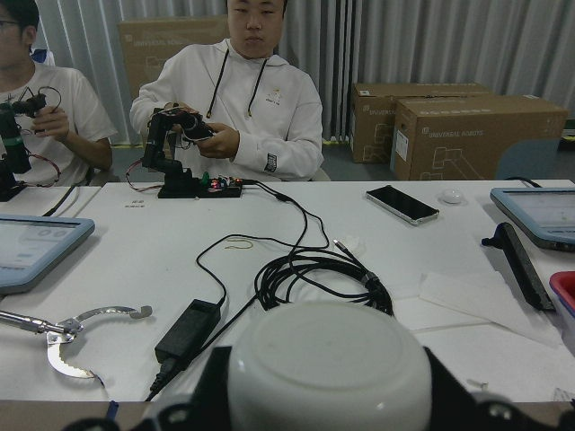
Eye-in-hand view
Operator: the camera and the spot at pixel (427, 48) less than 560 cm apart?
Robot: yep
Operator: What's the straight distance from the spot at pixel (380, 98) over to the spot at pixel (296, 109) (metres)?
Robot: ~1.554 m
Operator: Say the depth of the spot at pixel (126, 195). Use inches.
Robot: ~39.9 in
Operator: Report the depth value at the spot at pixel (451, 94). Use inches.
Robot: ~108.9 in
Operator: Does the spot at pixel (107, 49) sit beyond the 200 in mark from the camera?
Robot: nope
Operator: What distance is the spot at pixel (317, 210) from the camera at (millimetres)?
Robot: ~933 mm
